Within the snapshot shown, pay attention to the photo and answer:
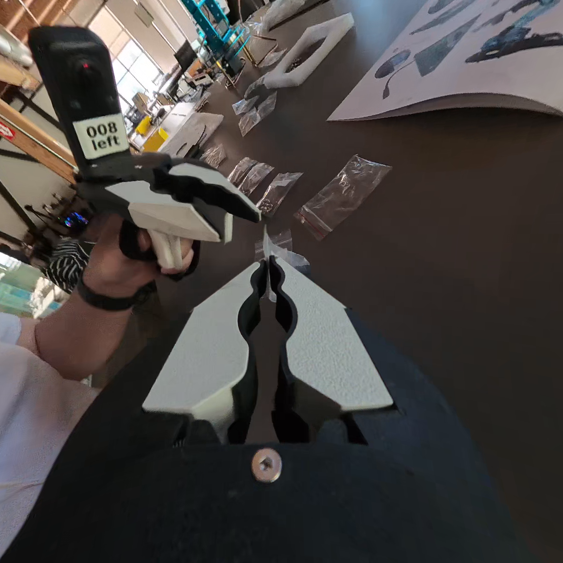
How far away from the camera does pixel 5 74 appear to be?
4644 mm

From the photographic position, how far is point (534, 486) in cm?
9.2

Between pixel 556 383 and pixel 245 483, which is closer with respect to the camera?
pixel 245 483

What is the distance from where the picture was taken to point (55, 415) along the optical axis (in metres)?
0.227

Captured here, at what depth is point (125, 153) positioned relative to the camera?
233mm

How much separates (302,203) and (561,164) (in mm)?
163

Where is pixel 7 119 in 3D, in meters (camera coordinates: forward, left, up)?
(2.578, 2.821, 1.669)

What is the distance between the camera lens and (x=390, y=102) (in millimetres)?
232

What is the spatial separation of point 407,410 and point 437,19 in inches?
14.32

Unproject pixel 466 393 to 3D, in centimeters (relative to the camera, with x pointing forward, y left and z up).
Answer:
(11.4, -7.8, -4.8)

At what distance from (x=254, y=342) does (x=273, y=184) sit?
7.15 inches

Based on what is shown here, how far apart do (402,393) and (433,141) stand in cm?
19.5

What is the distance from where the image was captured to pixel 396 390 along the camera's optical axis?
69 millimetres

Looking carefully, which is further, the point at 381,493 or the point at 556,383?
the point at 556,383

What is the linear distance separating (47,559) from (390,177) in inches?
9.13

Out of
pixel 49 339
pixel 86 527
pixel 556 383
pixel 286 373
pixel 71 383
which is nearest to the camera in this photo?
pixel 86 527

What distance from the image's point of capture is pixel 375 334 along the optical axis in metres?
0.087

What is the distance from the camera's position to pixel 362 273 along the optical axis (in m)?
0.172

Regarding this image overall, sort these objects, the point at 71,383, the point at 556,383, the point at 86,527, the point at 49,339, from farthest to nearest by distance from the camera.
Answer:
the point at 49,339 > the point at 71,383 > the point at 556,383 > the point at 86,527

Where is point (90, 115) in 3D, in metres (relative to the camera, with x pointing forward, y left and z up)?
(0.194, 0.147, 0.127)

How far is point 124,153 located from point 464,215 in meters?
0.271

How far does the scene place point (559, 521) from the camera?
0.086 m

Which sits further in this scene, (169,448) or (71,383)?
(71,383)
